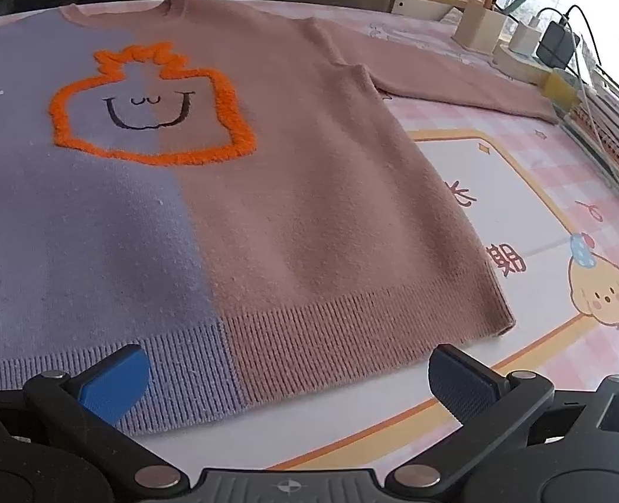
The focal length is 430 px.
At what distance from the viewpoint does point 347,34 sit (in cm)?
45.5

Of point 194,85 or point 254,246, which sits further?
point 194,85

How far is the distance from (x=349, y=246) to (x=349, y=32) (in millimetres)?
329

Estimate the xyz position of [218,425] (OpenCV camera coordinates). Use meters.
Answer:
(-0.037, 0.072, 0.170)

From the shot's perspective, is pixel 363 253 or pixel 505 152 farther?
pixel 505 152

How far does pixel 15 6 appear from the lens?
18.57 inches

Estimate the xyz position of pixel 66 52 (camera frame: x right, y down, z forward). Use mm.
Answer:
(-213, -176, 319)

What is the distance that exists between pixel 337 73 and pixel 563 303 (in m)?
0.265

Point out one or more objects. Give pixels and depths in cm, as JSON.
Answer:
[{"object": "knitted sweater", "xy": [195, 216], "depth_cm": 21.8}, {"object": "pink-and-white checked cloth", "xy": [525, 179], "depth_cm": 36.0}]

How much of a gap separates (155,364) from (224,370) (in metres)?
0.029

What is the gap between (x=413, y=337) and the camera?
0.711 ft

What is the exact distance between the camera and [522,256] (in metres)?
0.288

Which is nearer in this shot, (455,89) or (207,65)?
(207,65)

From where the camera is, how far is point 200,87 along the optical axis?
32.0 cm

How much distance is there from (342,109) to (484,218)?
0.138 meters

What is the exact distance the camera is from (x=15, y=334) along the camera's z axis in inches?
6.29

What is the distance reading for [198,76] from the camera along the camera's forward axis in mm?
331

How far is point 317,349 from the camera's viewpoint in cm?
19.9
